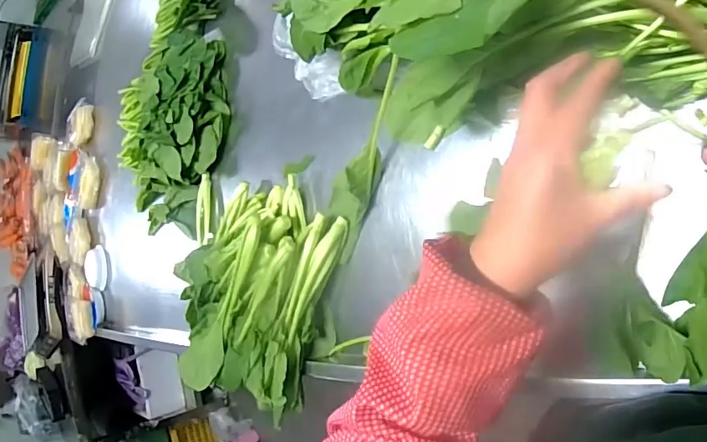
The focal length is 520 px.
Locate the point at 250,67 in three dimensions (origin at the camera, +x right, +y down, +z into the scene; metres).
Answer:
(-0.196, -0.255, 0.857)

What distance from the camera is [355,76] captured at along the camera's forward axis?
0.626 metres

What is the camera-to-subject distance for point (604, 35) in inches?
16.42

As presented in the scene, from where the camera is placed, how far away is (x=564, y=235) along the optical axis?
0.277 m

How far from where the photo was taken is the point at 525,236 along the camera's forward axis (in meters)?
0.287

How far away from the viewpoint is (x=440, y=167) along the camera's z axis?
60.9cm

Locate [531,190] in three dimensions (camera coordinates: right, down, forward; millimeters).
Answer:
(104, -18, 289)

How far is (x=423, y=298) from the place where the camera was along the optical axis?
29.7 cm

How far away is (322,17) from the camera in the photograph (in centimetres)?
55.8

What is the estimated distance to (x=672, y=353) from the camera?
0.397m

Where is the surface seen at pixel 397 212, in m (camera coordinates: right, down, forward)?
(0.055, -0.010, 0.647)

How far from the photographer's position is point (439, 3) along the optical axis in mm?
397
